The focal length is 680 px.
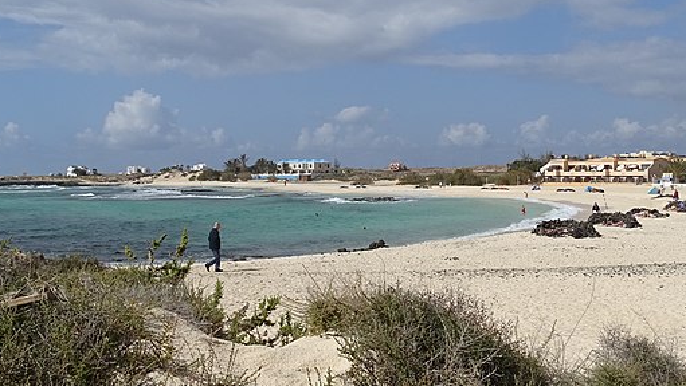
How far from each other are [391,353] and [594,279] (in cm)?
1337

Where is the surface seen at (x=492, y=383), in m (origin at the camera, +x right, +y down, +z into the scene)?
(0.83, 1.07, 3.79)

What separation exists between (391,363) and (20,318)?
230cm

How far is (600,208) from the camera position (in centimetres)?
4792

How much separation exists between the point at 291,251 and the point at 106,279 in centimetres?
1906

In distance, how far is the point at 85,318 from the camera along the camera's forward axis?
13.6ft

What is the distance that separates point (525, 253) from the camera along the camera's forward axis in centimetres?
2187

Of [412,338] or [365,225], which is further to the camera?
[365,225]

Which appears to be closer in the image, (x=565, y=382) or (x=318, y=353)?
(x=565, y=382)

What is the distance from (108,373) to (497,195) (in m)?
70.8

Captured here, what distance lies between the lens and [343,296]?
5.55m

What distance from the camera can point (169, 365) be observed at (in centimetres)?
438

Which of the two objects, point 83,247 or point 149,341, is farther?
point 83,247

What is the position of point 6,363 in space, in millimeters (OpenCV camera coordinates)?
(-1685, 858, 3481)

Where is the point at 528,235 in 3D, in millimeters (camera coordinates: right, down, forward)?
(7636, 1748, 27924)

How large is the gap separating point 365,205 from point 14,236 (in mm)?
32411

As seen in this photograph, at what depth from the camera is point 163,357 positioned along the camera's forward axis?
4.44 meters

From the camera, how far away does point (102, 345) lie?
3.91m

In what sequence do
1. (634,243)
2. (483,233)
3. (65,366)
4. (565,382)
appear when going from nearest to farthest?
(65,366), (565,382), (634,243), (483,233)

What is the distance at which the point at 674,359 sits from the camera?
5000mm

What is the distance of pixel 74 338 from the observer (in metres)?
3.92

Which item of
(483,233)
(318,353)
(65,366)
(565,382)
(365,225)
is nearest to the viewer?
(65,366)

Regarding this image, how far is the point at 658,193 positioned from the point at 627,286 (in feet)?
173
